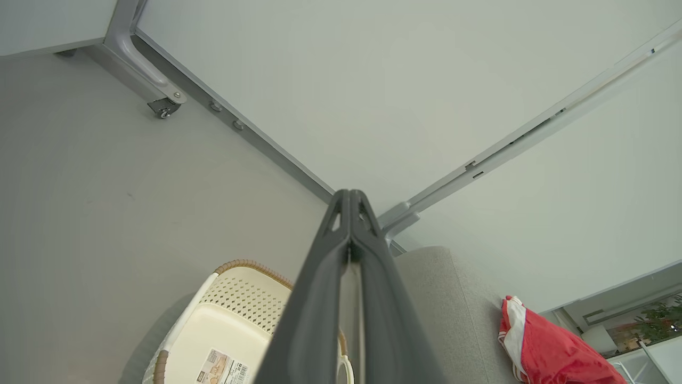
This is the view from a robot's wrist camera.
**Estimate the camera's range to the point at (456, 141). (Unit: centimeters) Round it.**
Looks like 79 cm.

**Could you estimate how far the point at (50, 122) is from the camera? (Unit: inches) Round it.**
19 in from the camera.

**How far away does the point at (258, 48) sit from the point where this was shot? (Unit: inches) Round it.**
I'd estimate 27 in.

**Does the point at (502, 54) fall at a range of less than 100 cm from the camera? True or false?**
True

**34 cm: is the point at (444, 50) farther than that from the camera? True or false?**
True

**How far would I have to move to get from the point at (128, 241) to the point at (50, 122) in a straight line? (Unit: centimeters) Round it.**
I get 28 cm.

